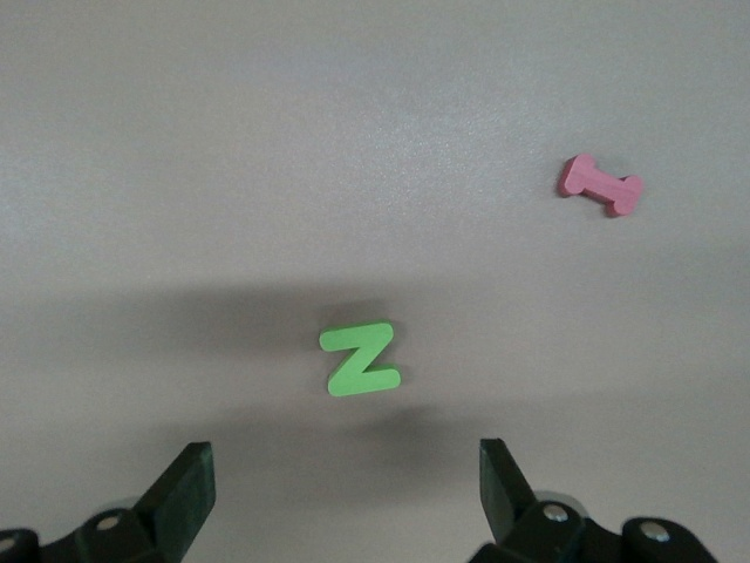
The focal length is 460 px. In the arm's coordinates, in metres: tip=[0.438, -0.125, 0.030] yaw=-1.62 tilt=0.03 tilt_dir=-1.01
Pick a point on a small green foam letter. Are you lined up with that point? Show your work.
Small green foam letter: pixel (368, 339)
Going straight down, the gripper lands at: (350, 408)
Offset right in the picture ≈ 0.008 m
Offset up in the picture ≈ 0.033 m
Picture right, in the arm's axes = (cos(yaw), sin(yaw)) = (cos(-1.62), sin(-1.62)) = (-0.049, -0.999)
Picture up, in the arm's axes = (-sin(yaw), cos(yaw)) = (0.999, -0.049)
Move = offset right × picture right + offset up × picture up = 0.008 × (-0.049, -0.999) + 0.033 × (0.999, -0.049) = (0.033, -0.010) m
New position = tip + move = (0.438, -0.125) + (0.033, -0.010) = (0.471, -0.135) m
Length of the move = √(0.033² + (-0.010)²) = 0.034 m
Lined up (within 0.02 m)? 0.034 ≥ 0.02, so no
